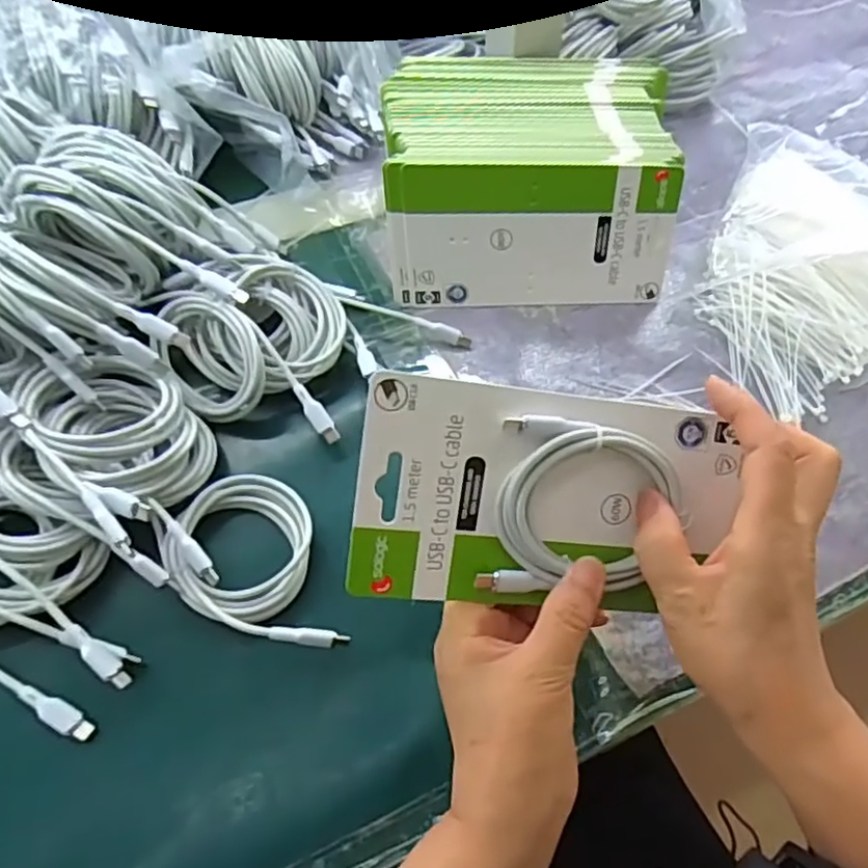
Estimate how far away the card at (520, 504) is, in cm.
30.5
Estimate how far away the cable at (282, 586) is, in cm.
36.6
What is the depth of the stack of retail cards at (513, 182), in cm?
47.5
